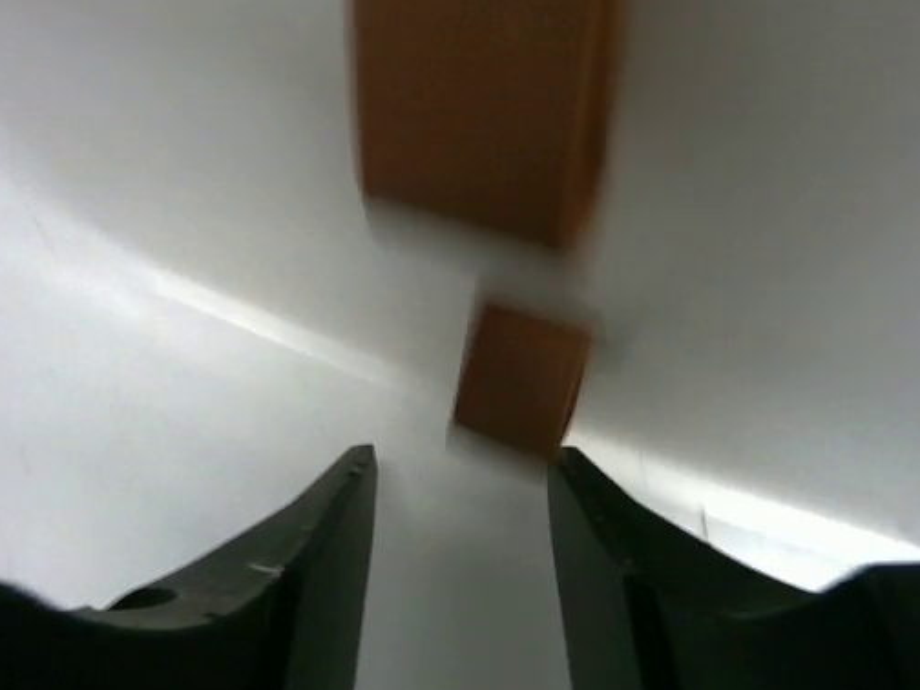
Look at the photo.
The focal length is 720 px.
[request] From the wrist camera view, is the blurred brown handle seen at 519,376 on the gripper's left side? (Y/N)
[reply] N.
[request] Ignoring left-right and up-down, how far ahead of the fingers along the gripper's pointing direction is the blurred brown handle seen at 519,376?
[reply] Estimated 0.8cm.
